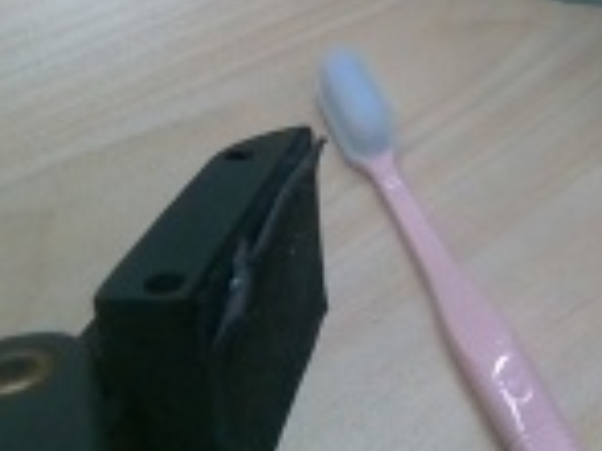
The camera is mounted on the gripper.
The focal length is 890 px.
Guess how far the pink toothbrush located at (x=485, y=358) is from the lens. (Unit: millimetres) Maybe 183 mm.
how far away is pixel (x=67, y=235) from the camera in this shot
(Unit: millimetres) Depth: 204 mm.
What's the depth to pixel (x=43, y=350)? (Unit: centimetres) About 7.7 cm.
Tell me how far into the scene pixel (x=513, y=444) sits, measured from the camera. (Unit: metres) Looks like 0.174 m.
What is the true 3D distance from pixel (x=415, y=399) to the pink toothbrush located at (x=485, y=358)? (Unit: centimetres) That's roughly 1.6 cm.
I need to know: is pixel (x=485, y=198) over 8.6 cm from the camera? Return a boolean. True
